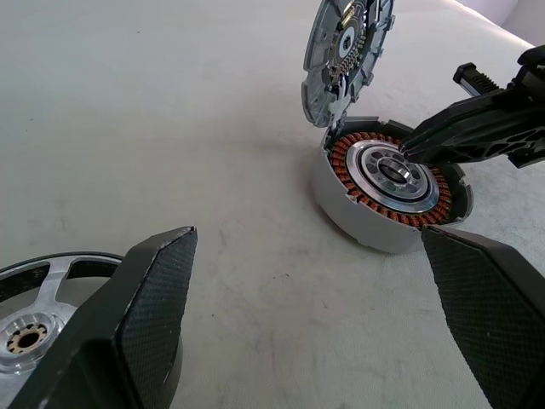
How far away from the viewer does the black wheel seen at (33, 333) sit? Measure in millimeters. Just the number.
109
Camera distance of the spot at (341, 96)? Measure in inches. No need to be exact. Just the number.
8
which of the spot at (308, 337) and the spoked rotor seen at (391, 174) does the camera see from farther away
spoked rotor seen at (391, 174)
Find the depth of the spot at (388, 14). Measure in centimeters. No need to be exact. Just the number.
20
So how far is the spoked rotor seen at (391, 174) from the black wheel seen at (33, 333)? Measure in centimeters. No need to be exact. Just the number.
19
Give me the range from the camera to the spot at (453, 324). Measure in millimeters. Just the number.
85
